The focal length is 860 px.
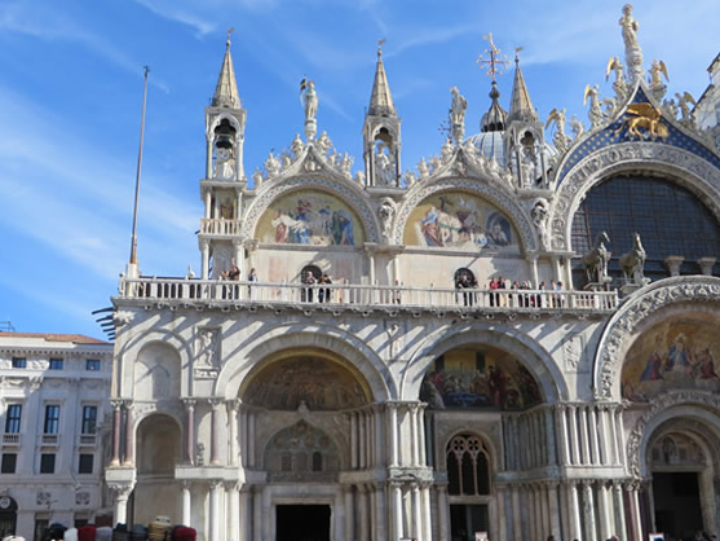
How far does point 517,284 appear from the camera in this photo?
96.1 ft

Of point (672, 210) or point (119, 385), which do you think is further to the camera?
point (672, 210)

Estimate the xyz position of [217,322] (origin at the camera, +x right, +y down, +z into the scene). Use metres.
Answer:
(-4.25, 1.57, 25.74)

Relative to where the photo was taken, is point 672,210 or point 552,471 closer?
point 552,471

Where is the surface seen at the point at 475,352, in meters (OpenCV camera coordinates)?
(3.86, 2.76, 28.86)

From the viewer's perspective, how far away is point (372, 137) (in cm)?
3061

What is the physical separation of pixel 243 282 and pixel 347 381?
187 inches

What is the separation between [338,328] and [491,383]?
6117 millimetres

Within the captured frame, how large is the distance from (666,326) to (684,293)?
4.52ft

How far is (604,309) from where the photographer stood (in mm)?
27709

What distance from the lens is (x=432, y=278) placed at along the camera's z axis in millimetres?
29644

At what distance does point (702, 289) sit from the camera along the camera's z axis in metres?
28.2

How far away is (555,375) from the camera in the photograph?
88.6ft

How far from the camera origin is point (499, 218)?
30787 millimetres

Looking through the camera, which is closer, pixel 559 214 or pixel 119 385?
pixel 119 385

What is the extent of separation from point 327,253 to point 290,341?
4415 millimetres

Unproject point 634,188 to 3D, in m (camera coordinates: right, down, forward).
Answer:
(10.46, -3.13, 32.76)

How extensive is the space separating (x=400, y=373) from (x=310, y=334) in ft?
9.70

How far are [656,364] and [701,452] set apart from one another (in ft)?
11.6

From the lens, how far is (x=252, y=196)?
2900cm

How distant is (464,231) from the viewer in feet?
99.9
